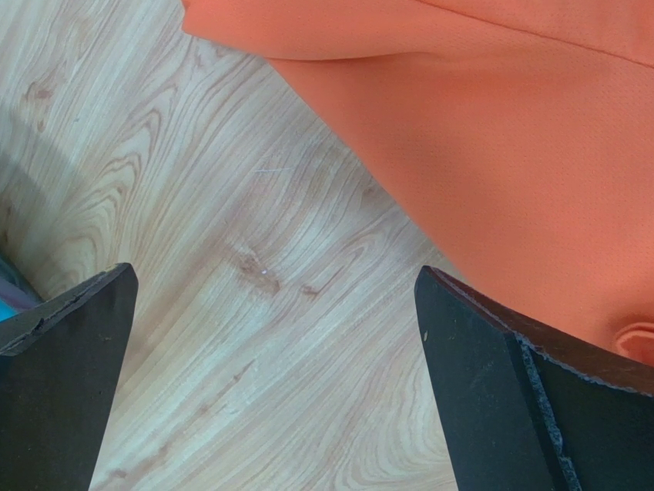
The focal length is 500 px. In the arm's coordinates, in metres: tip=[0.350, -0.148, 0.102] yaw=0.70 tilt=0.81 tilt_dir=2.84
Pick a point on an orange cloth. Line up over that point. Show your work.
Orange cloth: pixel (529, 69)
Spot straight below the gripper: (375, 224)
Offset right in the image: about 0.057 m
Offset up in the image: about 0.066 m
Image right, in the arm's axes = (cos(yaw), sin(yaw)) = (cos(0.70), sin(0.70)) = (0.765, 0.644)
Image up, in the arm's axes = (-sin(yaw), cos(yaw)) = (-0.644, 0.765)
Move = offset right * image right + offset up * image up = 0.057 * (0.765, 0.644) + 0.066 * (-0.644, 0.765) = (0.001, 0.087) m
New position = tip + move = (0.350, -0.148) + (0.001, 0.087) = (0.351, -0.061) m
Length of the move = sqrt(0.001^2 + 0.087^2) = 0.087 m
Lined up already (within 0.02 m)? 0.087 >= 0.02, so no
